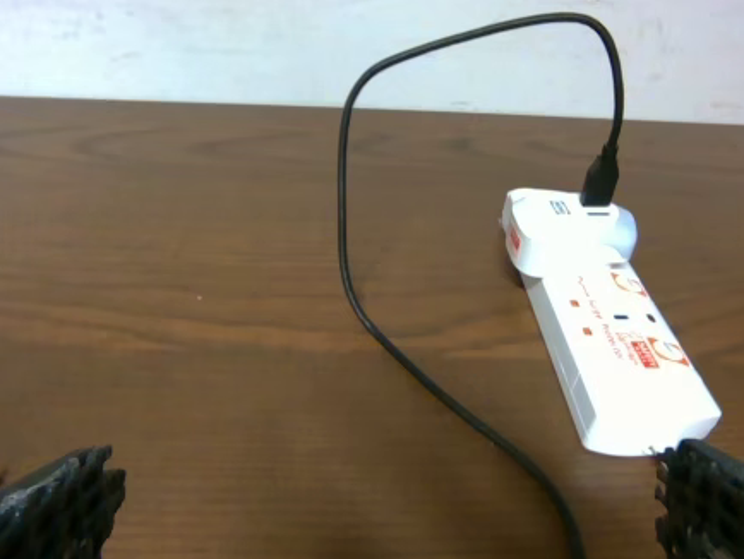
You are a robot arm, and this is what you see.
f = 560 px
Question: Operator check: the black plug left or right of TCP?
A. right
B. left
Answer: A

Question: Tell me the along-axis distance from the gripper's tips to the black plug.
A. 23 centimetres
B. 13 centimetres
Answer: A

